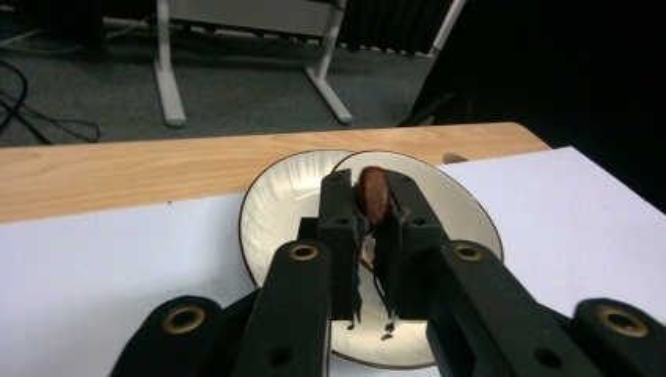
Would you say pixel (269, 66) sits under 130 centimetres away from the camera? no
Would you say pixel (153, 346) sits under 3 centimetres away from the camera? no
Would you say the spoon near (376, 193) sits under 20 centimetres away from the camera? yes
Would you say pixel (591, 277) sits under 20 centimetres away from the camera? no
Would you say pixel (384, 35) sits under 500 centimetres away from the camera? yes
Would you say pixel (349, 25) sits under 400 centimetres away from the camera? yes
